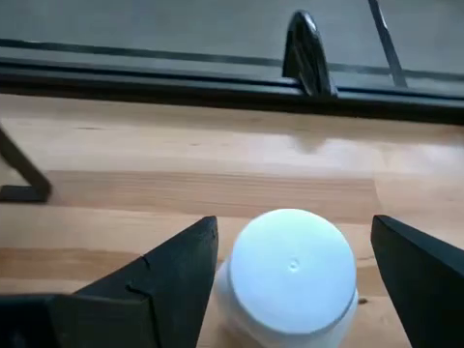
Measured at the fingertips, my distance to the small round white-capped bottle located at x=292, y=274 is 16mm.
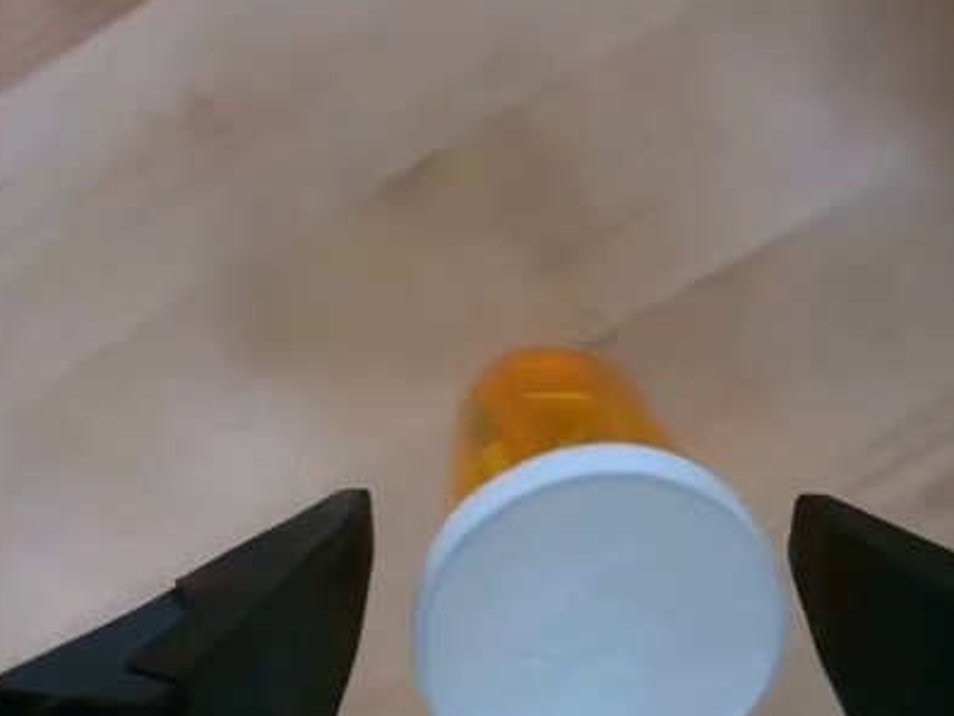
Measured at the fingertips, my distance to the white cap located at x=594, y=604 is 21mm.
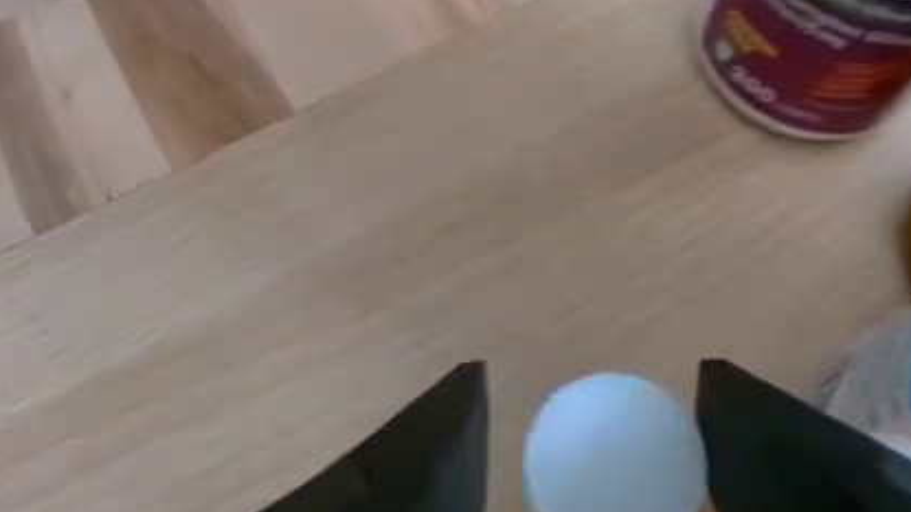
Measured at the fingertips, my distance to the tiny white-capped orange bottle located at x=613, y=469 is 15mm.
